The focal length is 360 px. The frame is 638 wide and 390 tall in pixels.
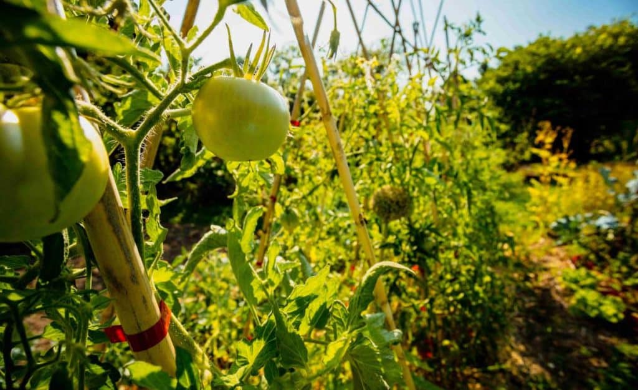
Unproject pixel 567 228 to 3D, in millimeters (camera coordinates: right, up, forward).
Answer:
(2035, -270, 2932)

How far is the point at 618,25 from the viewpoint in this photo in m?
10.6

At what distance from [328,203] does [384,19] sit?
0.76 metres

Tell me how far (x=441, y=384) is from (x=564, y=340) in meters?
1.04

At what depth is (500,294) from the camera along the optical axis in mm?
1811

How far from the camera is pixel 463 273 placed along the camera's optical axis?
1610 millimetres

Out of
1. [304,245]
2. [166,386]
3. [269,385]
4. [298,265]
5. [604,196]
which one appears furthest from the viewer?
[604,196]

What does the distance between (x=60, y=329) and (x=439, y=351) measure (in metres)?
1.52

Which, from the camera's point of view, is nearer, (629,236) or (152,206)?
(152,206)

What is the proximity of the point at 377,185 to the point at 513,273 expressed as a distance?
1.54 m

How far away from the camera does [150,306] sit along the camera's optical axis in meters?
0.33

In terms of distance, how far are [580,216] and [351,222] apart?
275 centimetres

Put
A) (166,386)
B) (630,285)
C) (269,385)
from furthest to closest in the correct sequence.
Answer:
(630,285)
(269,385)
(166,386)

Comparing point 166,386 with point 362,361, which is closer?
point 166,386

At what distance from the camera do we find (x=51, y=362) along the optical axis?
0.26 metres

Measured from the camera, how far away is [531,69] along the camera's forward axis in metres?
10.2

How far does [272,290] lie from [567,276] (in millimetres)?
2686

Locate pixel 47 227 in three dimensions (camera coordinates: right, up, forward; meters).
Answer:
(-0.16, -0.02, 0.21)

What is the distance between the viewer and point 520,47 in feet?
37.2

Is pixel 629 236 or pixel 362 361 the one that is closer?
pixel 362 361

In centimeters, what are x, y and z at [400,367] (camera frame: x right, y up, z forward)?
(10, -20, 42)

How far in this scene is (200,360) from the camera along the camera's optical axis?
37 cm

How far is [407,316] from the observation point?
1.55 meters
